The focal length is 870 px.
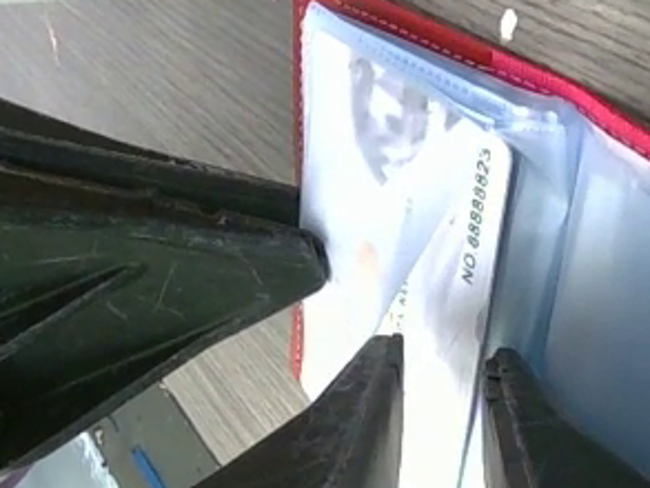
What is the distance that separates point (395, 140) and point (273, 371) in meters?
0.115

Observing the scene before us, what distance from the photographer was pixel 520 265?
13.8 cm

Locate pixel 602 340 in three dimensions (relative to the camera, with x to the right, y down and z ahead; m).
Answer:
(0.042, 0.015, 0.127)

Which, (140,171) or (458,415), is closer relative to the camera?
(458,415)

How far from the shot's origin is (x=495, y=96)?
13.3cm

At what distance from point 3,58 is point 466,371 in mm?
380

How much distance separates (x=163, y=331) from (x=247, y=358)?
9.1 centimetres

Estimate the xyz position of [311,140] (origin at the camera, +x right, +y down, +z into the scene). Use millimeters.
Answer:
(-2, -20, 175)

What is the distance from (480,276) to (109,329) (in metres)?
0.076

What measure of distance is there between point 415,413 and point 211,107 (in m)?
0.116

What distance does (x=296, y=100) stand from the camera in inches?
8.02

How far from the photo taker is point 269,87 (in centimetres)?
21.5

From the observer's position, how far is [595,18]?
12.1 cm

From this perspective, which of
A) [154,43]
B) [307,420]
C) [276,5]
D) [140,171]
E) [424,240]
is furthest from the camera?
[154,43]

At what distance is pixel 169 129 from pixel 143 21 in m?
0.034

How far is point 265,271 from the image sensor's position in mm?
175

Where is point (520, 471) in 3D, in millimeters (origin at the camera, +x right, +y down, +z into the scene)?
(20, 23, 87)

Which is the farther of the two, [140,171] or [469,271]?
[140,171]

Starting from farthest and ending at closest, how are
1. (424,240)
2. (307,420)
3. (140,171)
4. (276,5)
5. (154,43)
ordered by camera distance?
(154,43)
(276,5)
(140,171)
(424,240)
(307,420)

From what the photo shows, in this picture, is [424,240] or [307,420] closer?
[307,420]

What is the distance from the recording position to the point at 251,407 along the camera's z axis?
0.898 feet

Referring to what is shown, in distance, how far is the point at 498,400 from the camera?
0.372 feet

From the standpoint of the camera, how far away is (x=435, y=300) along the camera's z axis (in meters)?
0.154
